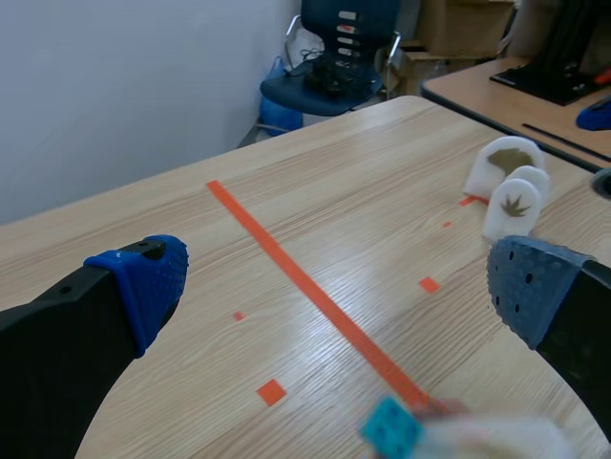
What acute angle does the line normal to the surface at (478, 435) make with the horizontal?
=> 89°
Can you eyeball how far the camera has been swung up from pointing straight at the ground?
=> 48°
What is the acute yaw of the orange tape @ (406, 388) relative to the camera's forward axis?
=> 38°
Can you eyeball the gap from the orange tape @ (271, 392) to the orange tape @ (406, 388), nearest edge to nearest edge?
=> 8.2 cm
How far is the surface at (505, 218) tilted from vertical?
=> 4°
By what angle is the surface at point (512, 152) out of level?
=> 88°
